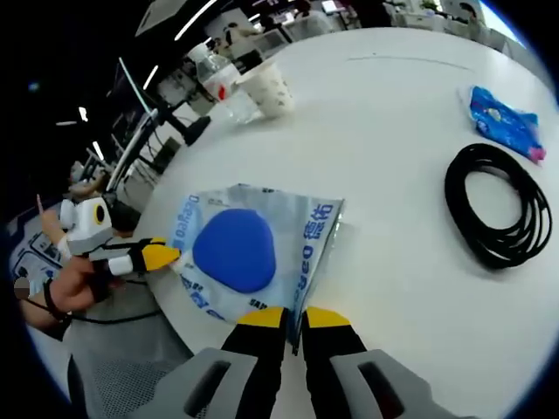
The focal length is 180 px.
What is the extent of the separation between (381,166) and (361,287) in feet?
0.331

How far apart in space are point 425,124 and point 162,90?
505.1 cm

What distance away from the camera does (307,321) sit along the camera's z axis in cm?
8.7

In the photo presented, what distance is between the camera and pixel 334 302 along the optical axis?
0.113 meters

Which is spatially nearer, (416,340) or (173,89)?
(416,340)

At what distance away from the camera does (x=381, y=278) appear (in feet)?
0.346

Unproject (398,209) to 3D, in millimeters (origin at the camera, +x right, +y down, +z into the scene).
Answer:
(81, -7, 120)

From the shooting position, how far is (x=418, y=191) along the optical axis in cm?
11.6

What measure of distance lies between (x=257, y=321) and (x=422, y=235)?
4.62 inches

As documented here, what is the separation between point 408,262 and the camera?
101mm

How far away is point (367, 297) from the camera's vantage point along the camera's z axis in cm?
10.5

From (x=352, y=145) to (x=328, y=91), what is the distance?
144 mm

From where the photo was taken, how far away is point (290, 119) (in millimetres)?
237

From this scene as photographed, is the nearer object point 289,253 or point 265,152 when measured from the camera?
point 289,253

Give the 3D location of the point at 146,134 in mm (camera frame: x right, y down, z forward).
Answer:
(-422, -247, 385)

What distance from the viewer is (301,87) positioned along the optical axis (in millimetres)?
281

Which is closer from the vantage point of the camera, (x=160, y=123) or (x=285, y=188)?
(x=285, y=188)

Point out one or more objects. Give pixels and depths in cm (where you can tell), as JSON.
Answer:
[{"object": "cup", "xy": [267, 88], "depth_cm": 20.5}, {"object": "cable coil", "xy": [498, 209]}, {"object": "blue packet", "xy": [504, 122]}]
